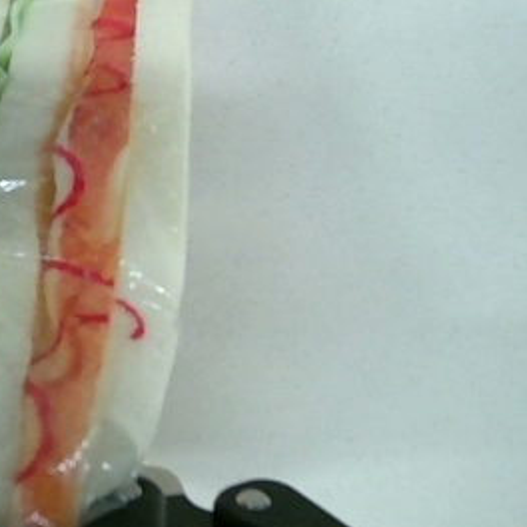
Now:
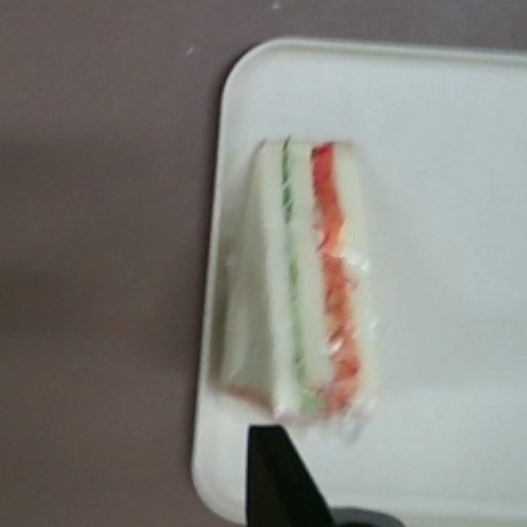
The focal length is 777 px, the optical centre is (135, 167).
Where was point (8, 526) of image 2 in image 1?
out of view
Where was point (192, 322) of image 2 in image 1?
out of view
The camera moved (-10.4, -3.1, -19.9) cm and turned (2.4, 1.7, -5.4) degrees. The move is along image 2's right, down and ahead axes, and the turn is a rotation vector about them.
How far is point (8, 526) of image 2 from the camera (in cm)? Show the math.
In image 1: out of view, so can't triangulate
Depth ≈ 44.2 cm
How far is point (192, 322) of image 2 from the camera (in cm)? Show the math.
In image 1: out of view, so can't triangulate
Depth ≈ 42.6 cm
